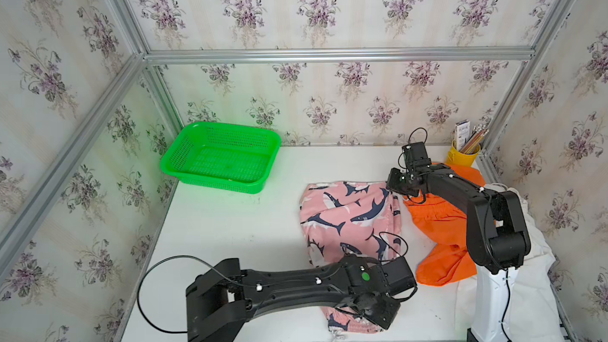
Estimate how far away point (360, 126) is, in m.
1.21
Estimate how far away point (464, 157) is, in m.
1.10
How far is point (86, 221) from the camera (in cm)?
75.5
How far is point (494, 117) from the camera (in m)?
1.17
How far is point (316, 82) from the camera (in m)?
1.08
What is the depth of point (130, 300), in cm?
89.5
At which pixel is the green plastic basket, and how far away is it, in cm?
(230, 157), 118.7 cm
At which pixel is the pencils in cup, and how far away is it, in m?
(467, 139), 1.086 m
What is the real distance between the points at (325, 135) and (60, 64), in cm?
80.5
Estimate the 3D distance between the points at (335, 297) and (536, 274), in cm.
66.1
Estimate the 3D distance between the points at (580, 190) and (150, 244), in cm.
127.7
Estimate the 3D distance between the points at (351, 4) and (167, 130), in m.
0.77
